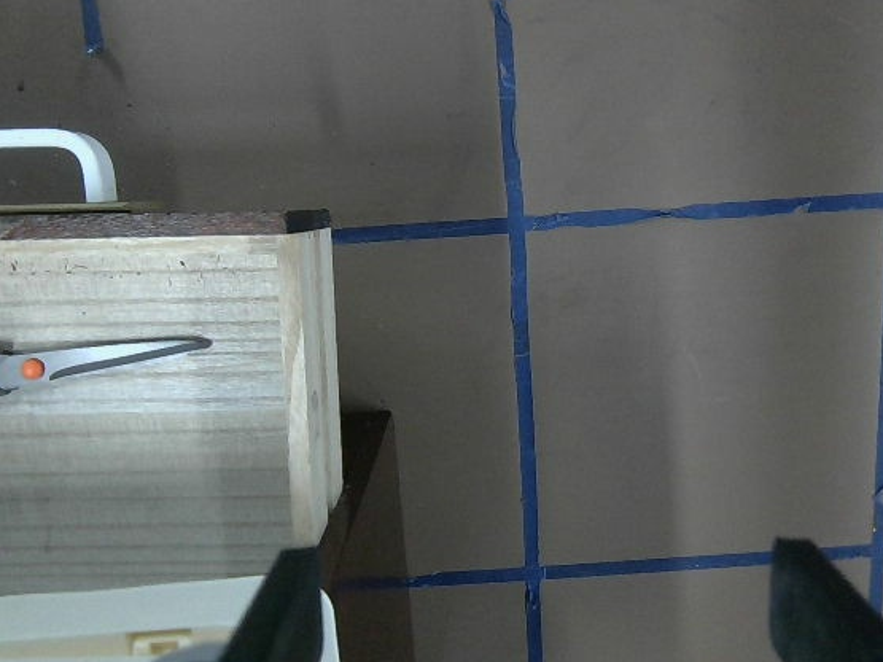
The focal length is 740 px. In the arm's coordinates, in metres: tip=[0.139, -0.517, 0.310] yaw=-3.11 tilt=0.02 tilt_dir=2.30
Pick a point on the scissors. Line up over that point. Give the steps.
Scissors: pixel (2, 371)
Going straight down, the gripper lands at: (500, 322)
Error right in the image ≈ -0.237 m
Error up in the image ≈ 0.002 m
Image right, in the arm's axes = (cos(yaw), sin(yaw)) = (cos(-3.11), sin(-3.11)) = (-1.000, -0.032)
Image up, in the arm's axes = (-sin(yaw), cos(yaw)) = (0.032, -1.000)
Move = error right * image right + error up * image up = -0.237 * (-1.000, -0.032) + 0.002 * (0.032, -1.000) = (0.237, 0.006) m
Target = tip + move = (0.139, -0.517) + (0.237, 0.006) = (0.376, -0.511) m
Distance to move = sqrt(0.237^2 + 0.006^2) = 0.237 m
Lined up before the move (within 0.02 m)? 0.237 >= 0.02, so no
